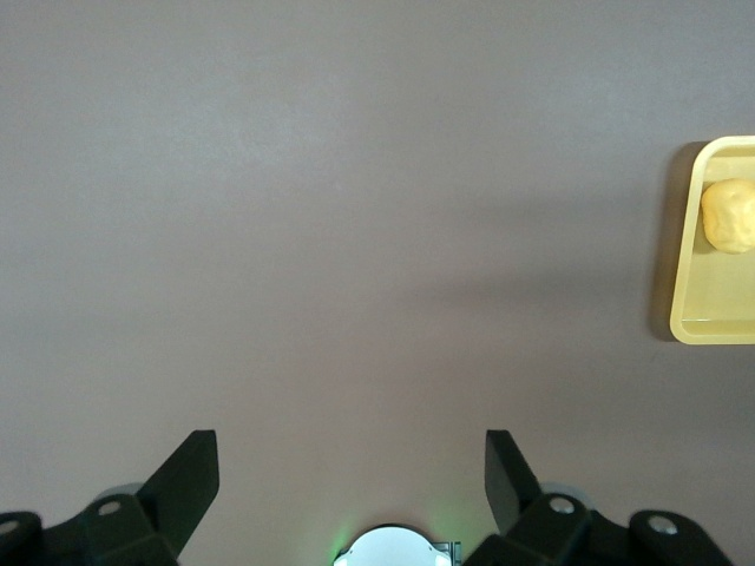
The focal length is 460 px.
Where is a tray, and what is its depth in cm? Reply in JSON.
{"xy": [706, 321], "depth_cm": 61.0}
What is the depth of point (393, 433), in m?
0.658
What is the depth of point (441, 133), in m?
0.555
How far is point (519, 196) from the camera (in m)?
0.571
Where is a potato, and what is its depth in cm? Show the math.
Pixel: (728, 214)
Opposite edges: (727, 179), (727, 252)
Apparent size = 252 − 179 = 73 px
Physical size ≈ 8.8 cm
Distance = focal length × physical size / apparent size = 460 × 8.8 / 73 = 55.5 cm
